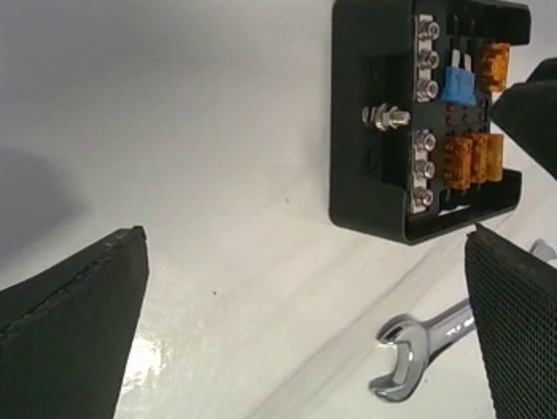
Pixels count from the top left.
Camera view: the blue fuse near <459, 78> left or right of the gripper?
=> right
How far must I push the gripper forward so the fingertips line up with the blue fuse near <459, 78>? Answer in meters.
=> 0.09 m
